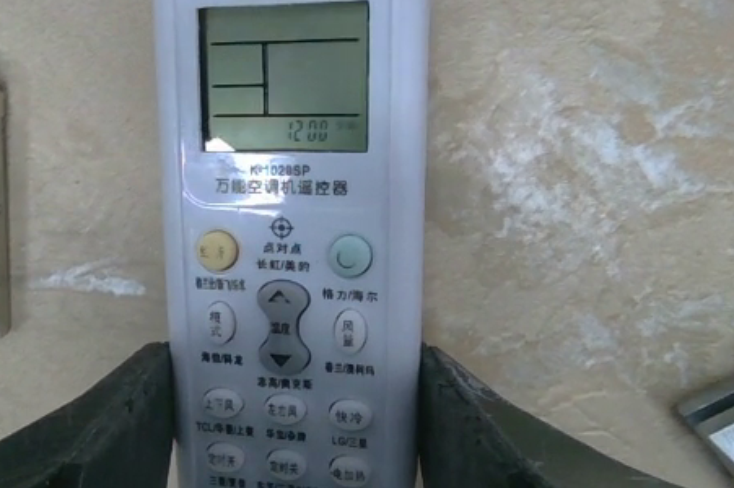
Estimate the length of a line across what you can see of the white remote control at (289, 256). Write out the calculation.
Actual size: about 4.7 cm
Endpoints: (166, 256), (422, 256)
Apparent size = 422 - 166 = 256 px
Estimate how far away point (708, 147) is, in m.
0.141
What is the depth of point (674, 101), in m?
0.139
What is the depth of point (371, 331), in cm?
12.6
